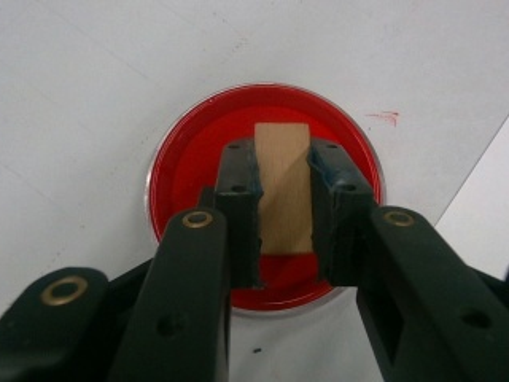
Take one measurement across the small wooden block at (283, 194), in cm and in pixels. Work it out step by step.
Actual span: about 3.4 cm
Edges: (281, 122), (285, 253)
Span in the image = sqrt((285 - 281)^2 + (253 - 122)^2) = 131 px
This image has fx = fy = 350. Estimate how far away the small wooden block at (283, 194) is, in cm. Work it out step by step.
Distance = focal length * actual span / span in the image = 350 * 3.4 / 131 = 9.1 cm
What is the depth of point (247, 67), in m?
0.138
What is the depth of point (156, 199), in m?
0.110
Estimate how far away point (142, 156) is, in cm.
13.0
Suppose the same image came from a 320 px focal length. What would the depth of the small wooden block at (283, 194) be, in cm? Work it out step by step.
Distance = focal length * actual span / span in the image = 320 * 3.4 / 131 = 8.3 cm
